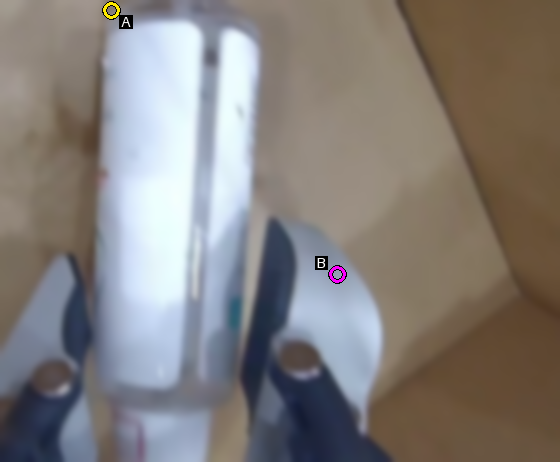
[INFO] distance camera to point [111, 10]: 13.2 centimeters.
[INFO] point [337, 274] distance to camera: 10.5 centimeters.
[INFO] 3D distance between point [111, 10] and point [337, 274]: 10.0 centimeters.
